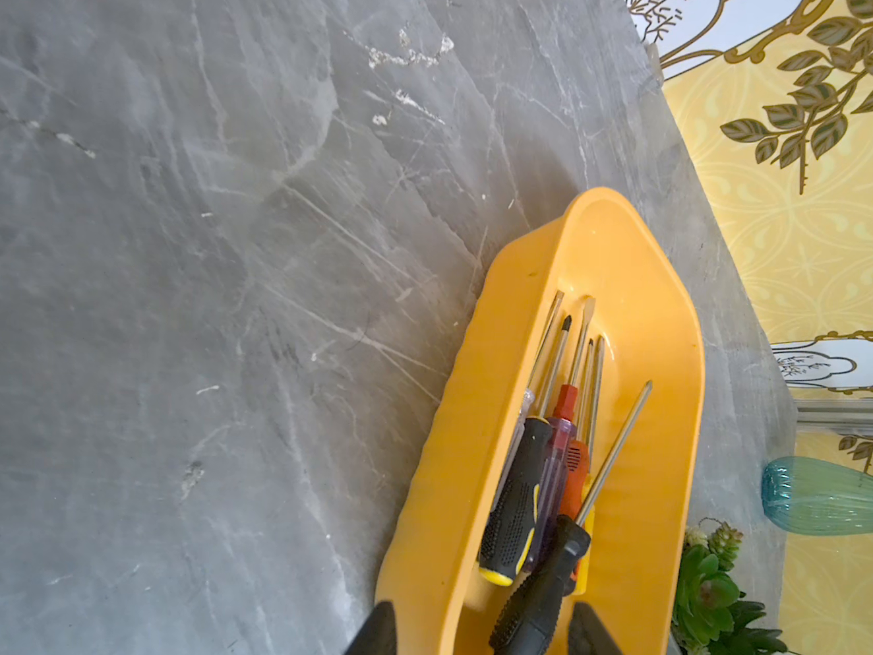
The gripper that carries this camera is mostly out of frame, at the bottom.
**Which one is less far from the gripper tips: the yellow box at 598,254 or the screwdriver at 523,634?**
The screwdriver, it's closer.

